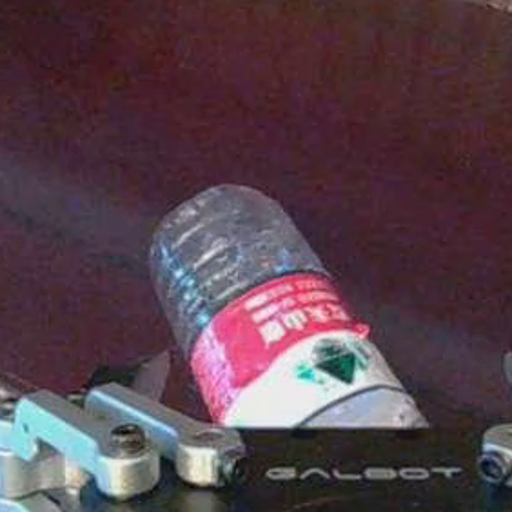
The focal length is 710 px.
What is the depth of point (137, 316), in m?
0.326
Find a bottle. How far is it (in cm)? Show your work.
Pixel: (269, 338)
Edges: (198, 381), (337, 292)
Size in the image = √((337 − 198)² + (381 − 292)²) = 165 px
True size ≈ 6.0 cm
Depth = focal length × true size / size in the image = 710 × 6.0 / 165 = 25.8 cm
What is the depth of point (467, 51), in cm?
51.6
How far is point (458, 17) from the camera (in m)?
0.554
